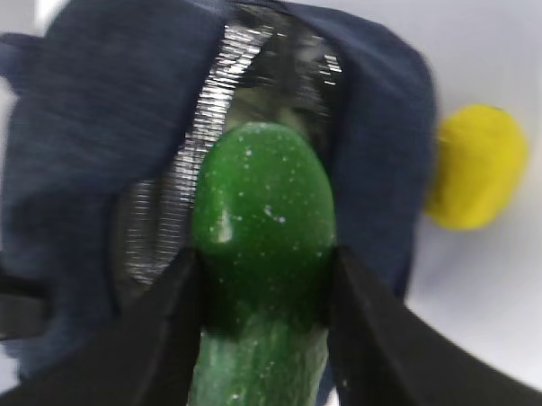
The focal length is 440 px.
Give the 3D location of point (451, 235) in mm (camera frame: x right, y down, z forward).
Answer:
(110, 20, 272)

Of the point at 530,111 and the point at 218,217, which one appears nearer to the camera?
the point at 218,217

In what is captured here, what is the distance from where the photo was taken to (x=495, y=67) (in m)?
0.243

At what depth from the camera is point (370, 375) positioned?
81mm

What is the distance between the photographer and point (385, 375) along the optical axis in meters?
0.072

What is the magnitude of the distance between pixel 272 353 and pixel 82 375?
60mm

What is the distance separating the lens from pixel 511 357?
0.257m

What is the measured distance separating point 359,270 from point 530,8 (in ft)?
0.678

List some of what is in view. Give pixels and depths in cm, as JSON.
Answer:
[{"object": "cucumber", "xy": [265, 218], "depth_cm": 10.7}]

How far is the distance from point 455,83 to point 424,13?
0.155 ft

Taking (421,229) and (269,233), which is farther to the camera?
(421,229)

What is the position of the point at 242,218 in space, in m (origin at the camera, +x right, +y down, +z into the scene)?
(-0.007, 0.004, 0.107)

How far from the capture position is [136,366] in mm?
69

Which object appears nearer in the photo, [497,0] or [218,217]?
[218,217]

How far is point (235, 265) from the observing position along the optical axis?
0.108m

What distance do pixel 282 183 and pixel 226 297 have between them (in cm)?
3.2

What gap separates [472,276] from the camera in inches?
10.49

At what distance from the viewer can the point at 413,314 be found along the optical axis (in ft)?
0.281
